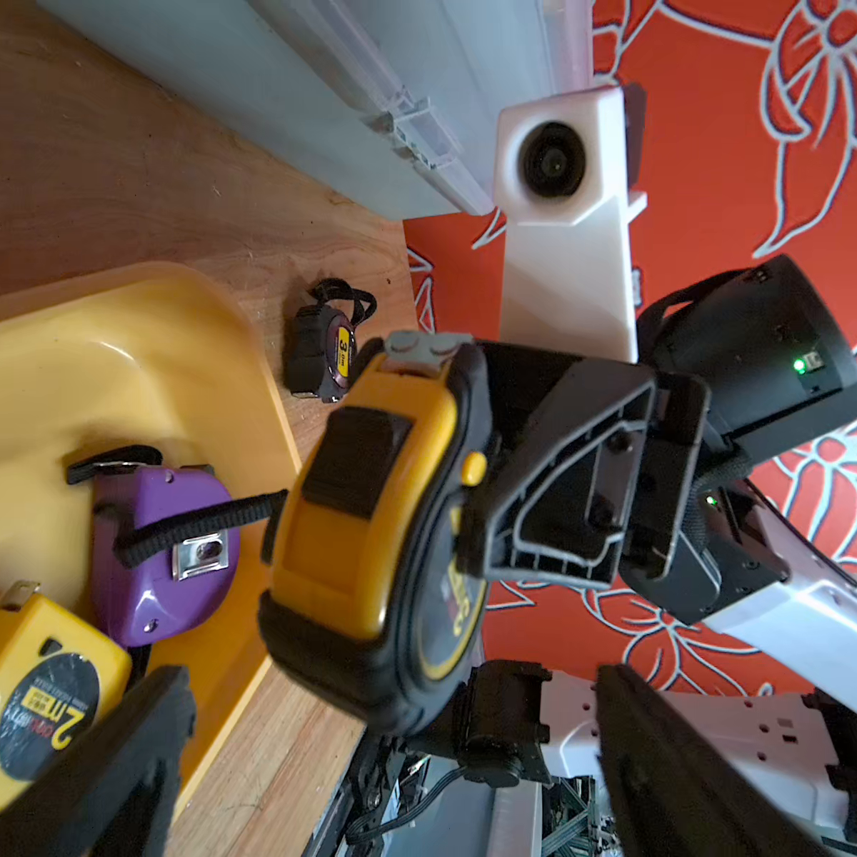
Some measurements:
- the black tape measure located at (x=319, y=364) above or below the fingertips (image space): above
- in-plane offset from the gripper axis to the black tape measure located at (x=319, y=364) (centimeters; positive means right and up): (-4.4, -3.2)
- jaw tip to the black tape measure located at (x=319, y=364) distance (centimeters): 25.9
